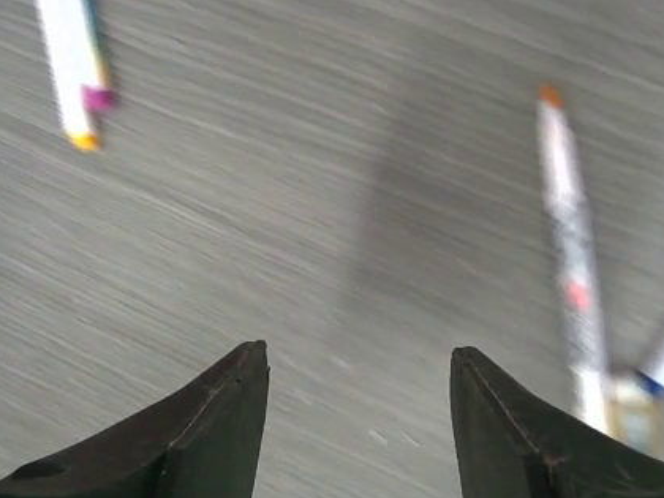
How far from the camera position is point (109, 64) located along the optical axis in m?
0.256

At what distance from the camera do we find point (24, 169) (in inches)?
10.82

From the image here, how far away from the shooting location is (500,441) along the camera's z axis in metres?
0.091

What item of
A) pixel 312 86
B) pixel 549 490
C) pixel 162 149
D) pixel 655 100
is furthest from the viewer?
pixel 162 149

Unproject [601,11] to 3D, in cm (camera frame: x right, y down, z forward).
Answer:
(8.9, -7.9, 20.4)

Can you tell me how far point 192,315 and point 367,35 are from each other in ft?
0.430

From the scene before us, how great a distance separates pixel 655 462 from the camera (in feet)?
0.251

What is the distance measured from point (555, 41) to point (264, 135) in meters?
0.110

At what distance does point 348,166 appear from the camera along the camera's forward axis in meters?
0.235

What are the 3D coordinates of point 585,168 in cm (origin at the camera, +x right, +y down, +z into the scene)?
(8.8, -2.8, 21.2)

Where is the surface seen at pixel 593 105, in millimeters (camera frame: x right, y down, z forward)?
(89, -49, 209)

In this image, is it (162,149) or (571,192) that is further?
(162,149)

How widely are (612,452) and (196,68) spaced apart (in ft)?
0.699

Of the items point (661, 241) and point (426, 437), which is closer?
point (661, 241)

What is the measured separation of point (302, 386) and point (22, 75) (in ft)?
0.571

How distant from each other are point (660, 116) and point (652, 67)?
0.64 inches

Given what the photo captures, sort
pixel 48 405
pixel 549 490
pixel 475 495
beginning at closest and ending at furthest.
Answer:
pixel 549 490, pixel 475 495, pixel 48 405

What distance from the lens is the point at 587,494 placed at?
59 millimetres

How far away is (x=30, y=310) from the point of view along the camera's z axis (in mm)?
285

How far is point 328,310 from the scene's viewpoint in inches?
9.65

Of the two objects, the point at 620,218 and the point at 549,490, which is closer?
the point at 549,490

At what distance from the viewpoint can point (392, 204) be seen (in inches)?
9.15

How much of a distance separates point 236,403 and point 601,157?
0.158m
